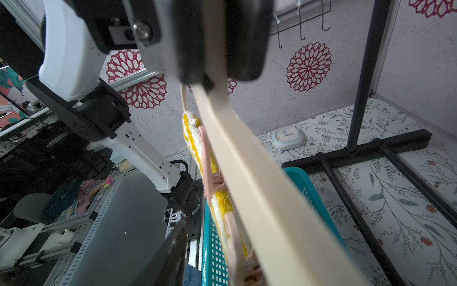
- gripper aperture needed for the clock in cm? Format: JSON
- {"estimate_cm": 10.7}
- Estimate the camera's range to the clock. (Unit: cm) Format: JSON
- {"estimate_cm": 59.8}
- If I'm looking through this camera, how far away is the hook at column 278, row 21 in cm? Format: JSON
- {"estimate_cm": 49.9}
